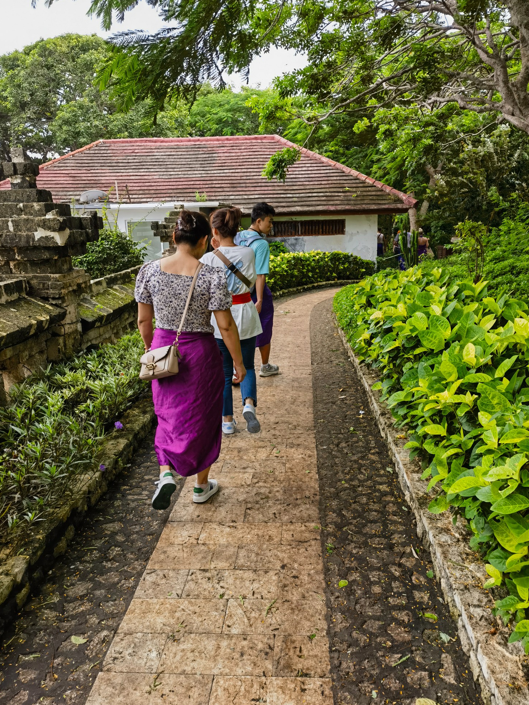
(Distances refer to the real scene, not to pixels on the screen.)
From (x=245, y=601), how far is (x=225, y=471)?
5.17 feet

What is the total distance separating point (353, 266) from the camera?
17.2m

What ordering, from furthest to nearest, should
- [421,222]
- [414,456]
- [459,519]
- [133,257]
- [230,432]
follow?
[421,222] → [133,257] → [230,432] → [414,456] → [459,519]

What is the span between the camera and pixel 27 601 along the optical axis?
9.16ft

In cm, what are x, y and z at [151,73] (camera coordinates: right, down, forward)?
(-62, -152, 278)

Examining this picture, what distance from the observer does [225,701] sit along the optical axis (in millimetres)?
2173

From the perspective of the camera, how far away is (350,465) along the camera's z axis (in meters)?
4.29

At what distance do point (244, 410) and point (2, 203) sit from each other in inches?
133

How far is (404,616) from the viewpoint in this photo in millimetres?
2609

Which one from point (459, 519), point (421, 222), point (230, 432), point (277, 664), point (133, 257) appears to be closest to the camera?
point (277, 664)

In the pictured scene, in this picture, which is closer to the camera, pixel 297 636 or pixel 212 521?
pixel 297 636

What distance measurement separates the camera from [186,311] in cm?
317

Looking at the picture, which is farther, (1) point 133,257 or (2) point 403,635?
(1) point 133,257

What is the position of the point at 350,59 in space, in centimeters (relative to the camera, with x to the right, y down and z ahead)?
(131, -444, 773)

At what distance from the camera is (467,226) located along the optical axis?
953 centimetres

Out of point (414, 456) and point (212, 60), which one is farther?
point (414, 456)

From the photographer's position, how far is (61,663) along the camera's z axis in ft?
7.89

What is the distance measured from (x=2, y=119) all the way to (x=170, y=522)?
117ft

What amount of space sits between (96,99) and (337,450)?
29.0m

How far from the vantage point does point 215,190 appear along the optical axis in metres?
18.1

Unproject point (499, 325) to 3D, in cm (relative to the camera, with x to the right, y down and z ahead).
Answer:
(190, -22, 410)

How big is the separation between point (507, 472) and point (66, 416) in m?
3.28

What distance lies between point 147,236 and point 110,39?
1541 centimetres
